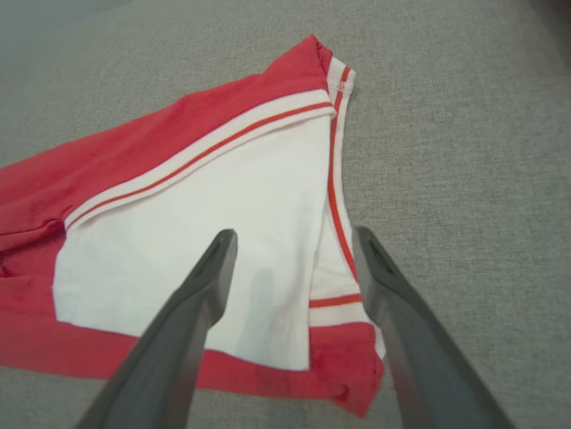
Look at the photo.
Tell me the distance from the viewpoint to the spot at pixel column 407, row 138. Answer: around 6.1 in
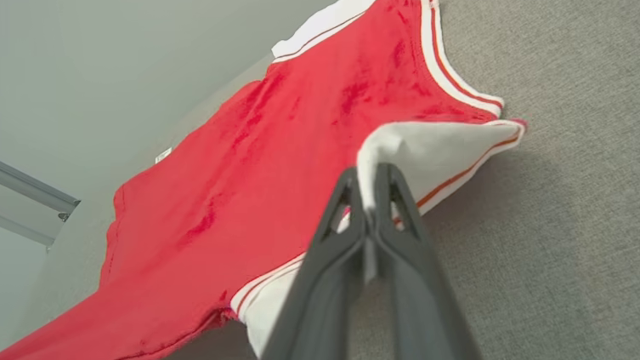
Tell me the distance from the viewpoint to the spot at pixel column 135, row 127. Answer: around 36.4 in
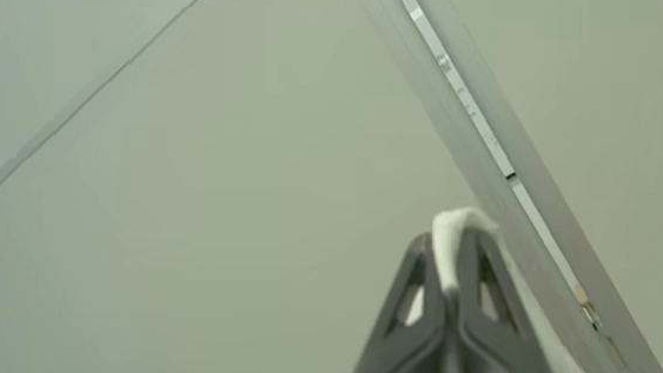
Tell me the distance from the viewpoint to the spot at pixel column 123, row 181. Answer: around 22.0 in
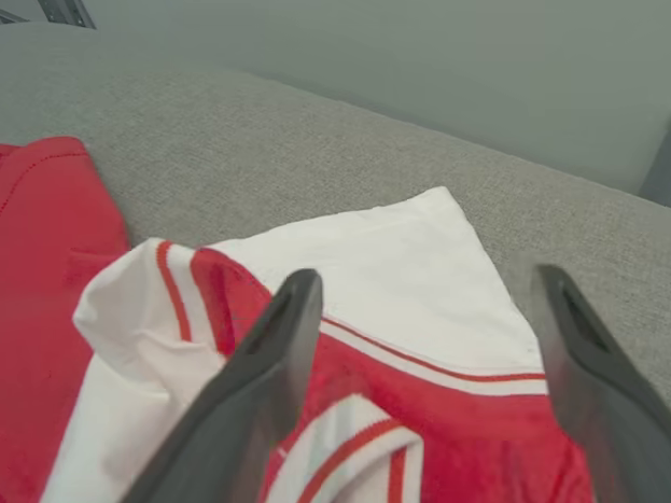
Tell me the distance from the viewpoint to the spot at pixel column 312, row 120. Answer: around 13.3 in
